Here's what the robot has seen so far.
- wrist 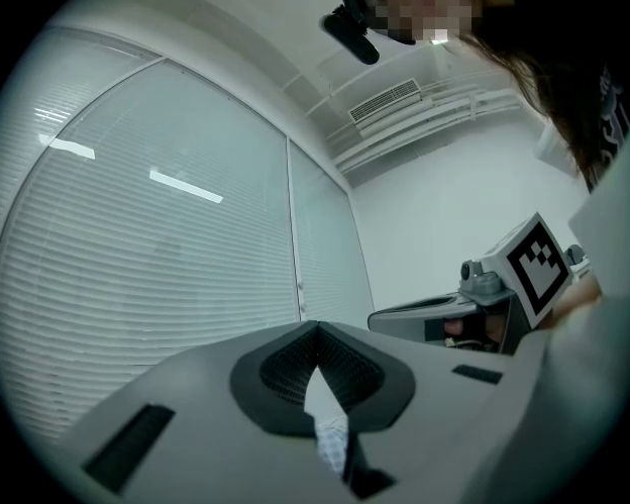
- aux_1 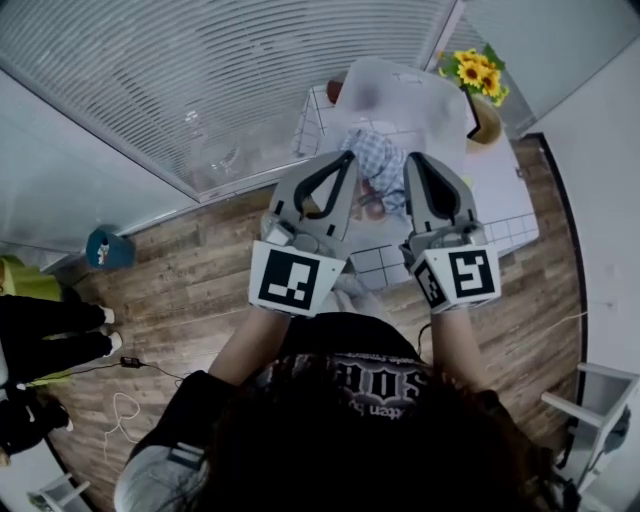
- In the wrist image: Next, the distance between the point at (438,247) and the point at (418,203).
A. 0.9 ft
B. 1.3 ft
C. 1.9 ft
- C. 1.9 ft
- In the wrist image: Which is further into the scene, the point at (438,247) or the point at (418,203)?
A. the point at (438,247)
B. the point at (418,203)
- B. the point at (418,203)
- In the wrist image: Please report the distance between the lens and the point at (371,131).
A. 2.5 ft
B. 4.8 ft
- B. 4.8 ft
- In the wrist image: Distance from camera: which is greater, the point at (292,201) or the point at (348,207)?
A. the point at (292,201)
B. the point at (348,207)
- B. the point at (348,207)
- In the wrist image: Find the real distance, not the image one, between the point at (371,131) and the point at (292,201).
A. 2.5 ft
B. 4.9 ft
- B. 4.9 ft
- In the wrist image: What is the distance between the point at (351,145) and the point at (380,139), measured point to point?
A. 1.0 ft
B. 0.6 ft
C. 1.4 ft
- C. 1.4 ft
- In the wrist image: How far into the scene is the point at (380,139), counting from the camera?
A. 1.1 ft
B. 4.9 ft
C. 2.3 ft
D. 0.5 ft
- B. 4.9 ft
